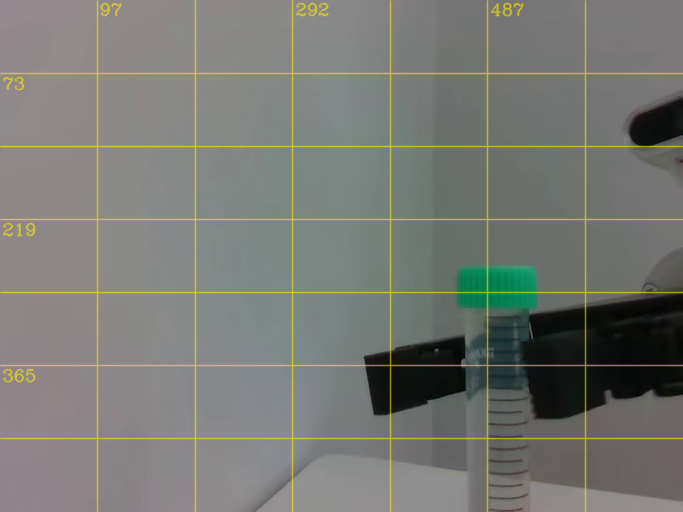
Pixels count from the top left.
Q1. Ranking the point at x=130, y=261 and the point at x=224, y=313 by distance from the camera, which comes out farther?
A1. point at x=224, y=313

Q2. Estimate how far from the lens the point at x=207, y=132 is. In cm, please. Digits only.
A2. 49.8

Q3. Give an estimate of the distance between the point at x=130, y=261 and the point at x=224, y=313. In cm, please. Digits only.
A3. 10.6

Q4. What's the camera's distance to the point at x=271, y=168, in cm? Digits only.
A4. 57.2

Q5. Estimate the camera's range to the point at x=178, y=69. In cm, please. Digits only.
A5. 47.0

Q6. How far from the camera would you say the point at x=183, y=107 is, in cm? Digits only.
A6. 47.3

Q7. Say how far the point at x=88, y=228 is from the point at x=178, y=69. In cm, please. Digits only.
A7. 14.2

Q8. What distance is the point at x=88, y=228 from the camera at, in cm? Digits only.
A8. 40.1

